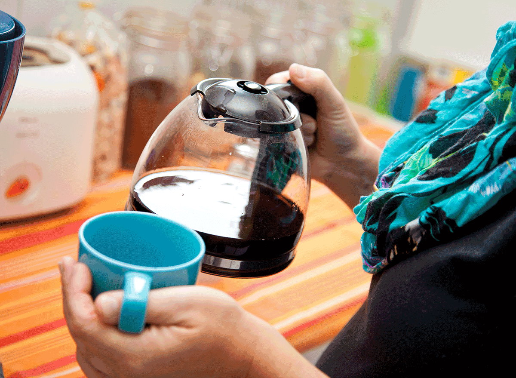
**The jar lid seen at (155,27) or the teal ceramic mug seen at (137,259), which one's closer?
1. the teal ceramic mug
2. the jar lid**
1

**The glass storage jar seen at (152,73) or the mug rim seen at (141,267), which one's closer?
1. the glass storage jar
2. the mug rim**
2

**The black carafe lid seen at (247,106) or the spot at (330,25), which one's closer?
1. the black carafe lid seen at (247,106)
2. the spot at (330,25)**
1

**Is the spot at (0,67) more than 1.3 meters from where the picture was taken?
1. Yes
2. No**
2

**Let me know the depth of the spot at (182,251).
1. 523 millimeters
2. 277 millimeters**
1

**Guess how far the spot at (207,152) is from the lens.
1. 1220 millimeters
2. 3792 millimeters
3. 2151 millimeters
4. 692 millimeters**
4

